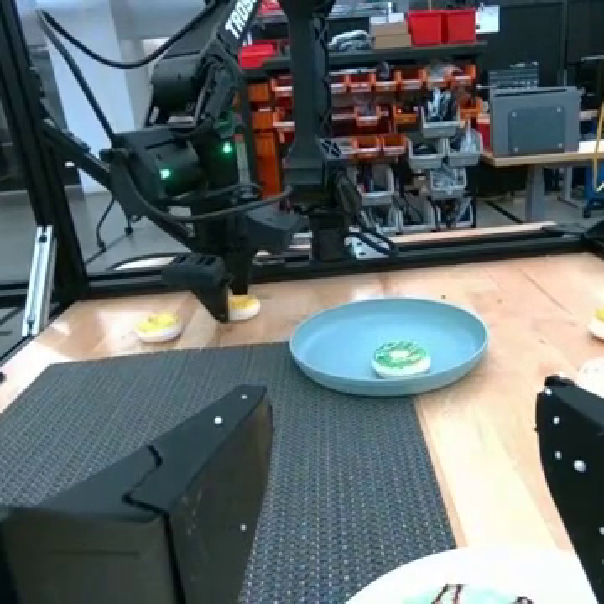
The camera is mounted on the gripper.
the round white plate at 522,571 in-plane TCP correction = right 0.07 meters and down 0.15 meters
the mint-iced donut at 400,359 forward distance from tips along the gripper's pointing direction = 0.33 meters
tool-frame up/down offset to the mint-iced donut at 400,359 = down 0.15 meters
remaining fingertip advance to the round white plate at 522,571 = 0.10 meters
